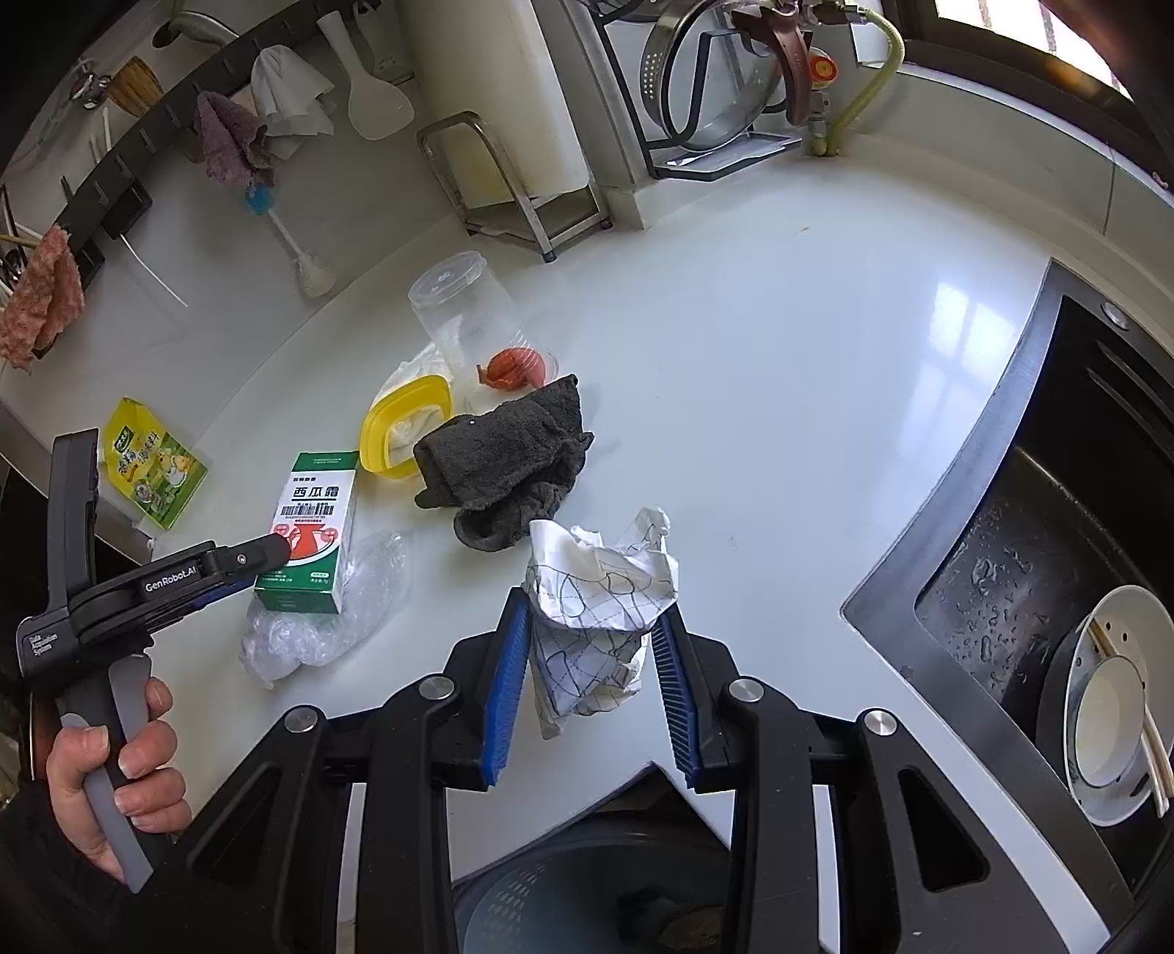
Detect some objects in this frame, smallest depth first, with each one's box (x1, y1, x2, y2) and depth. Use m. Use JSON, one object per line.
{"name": "clear plastic bag", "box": [240, 531, 408, 688], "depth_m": 0.210}
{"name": "clear plastic container", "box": [408, 250, 558, 392], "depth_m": 0.226}
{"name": "dark gray cloth", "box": [414, 375, 594, 552], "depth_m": 0.239}
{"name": "yellow plastic lid", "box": [359, 375, 452, 479], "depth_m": 0.292}

